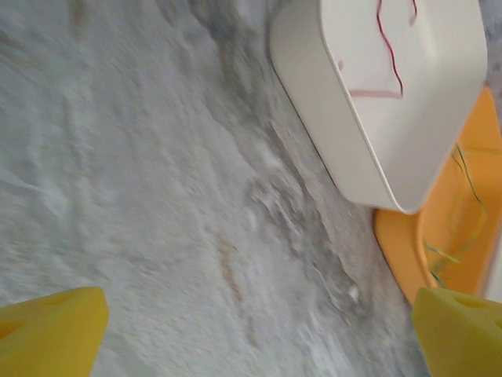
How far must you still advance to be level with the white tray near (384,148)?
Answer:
about 34.0 cm
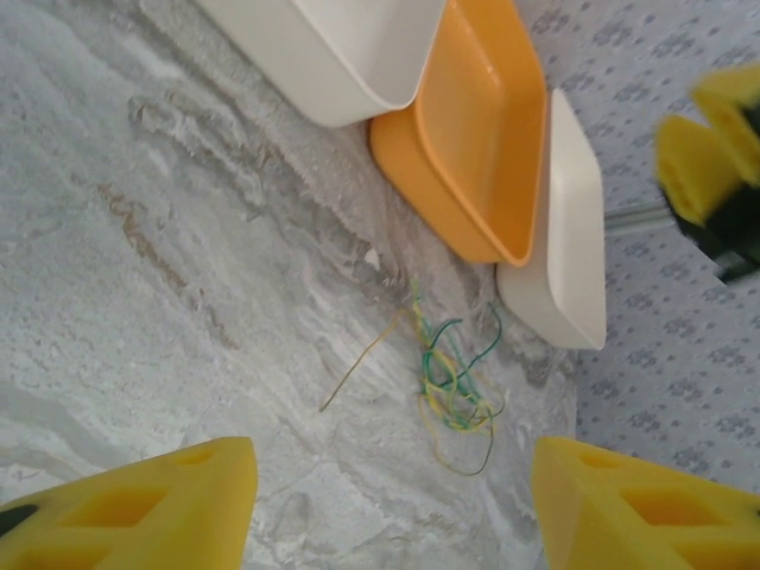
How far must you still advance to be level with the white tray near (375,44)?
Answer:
about 43.3 cm
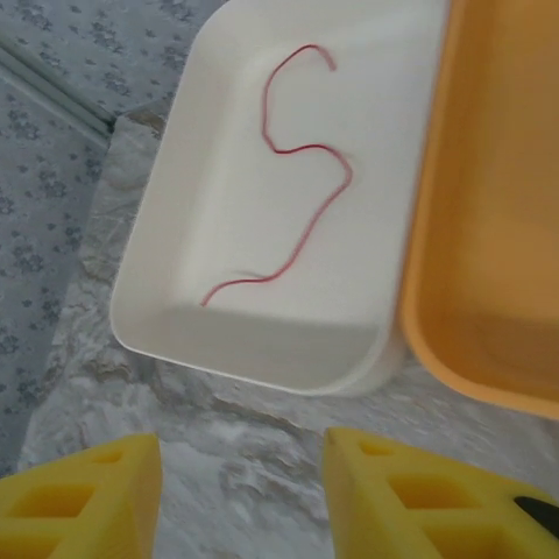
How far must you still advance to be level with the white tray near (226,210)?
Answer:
about 38.8 cm
